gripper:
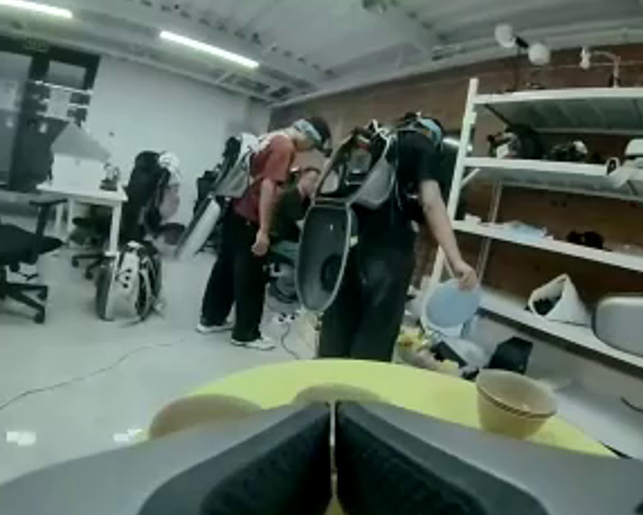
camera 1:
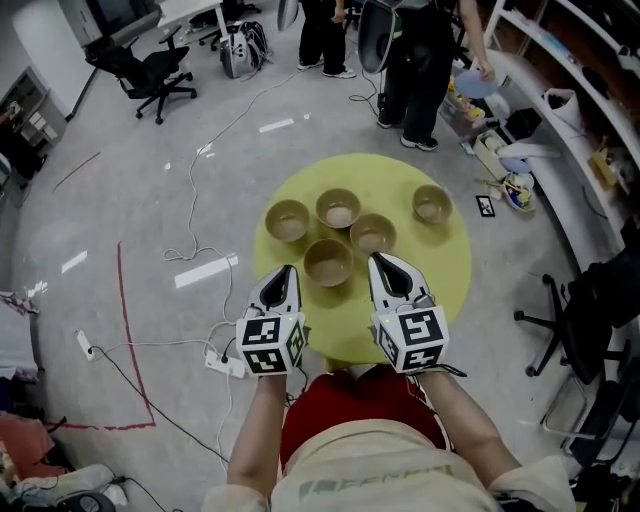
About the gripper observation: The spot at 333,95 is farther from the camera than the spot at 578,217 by 2.69 meters.
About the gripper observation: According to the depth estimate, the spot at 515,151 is 1.94 meters from the camera.
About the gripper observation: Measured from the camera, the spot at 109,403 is 1.32 meters away.
